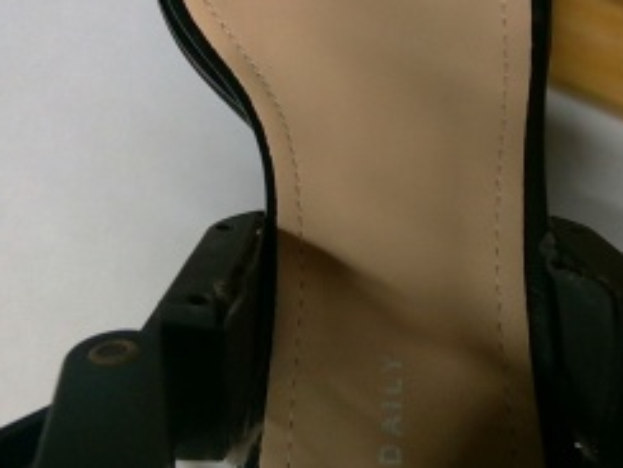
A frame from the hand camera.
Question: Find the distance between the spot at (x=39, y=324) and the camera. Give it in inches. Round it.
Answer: Approximately 6 in.

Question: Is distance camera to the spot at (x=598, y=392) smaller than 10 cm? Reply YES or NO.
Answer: YES.

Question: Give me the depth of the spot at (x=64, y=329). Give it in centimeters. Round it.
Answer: Approximately 15 cm.

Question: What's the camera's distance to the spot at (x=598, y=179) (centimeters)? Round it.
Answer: Approximately 12 cm.

